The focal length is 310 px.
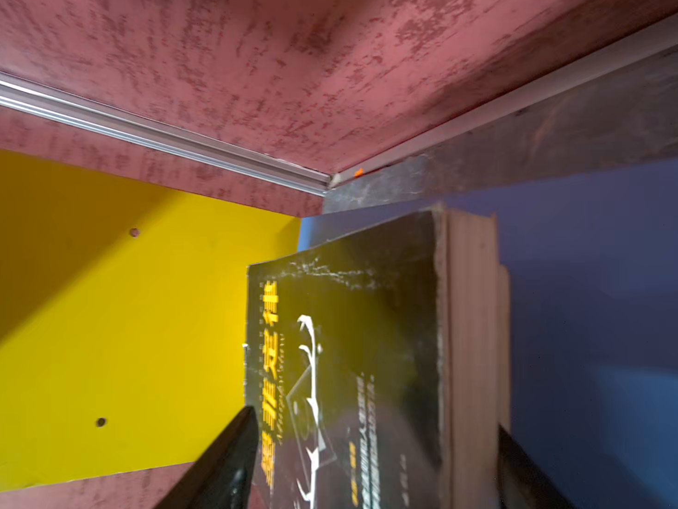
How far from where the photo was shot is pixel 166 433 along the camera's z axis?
0.824 ft

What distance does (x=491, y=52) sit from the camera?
255 millimetres

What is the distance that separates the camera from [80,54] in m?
0.356

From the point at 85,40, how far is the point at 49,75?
14.8 cm

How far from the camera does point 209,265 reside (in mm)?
263

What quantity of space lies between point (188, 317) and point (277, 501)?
151 mm

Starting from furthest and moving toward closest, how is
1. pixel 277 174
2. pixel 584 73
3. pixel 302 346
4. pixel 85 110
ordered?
1. pixel 277 174
2. pixel 85 110
3. pixel 584 73
4. pixel 302 346

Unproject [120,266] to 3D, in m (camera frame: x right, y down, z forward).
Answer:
(-0.157, 0.008, 0.235)

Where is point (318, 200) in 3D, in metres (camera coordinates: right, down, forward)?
(-0.043, -0.110, 0.674)

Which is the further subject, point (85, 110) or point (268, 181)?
point (268, 181)

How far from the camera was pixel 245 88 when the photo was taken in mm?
369

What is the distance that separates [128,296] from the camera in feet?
0.780

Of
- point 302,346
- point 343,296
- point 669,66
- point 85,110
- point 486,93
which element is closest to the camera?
point 343,296

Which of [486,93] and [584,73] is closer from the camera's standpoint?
[584,73]

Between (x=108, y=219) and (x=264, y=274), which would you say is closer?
(x=264, y=274)

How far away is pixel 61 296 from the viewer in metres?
0.221

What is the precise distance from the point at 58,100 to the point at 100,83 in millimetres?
105

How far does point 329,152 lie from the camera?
0.532 meters

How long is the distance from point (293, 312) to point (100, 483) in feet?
1.889

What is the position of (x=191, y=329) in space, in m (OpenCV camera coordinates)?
(-0.118, 0.056, 0.258)

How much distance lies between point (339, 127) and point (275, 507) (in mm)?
396

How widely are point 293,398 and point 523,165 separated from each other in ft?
0.818

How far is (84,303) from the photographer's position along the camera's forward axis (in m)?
0.227
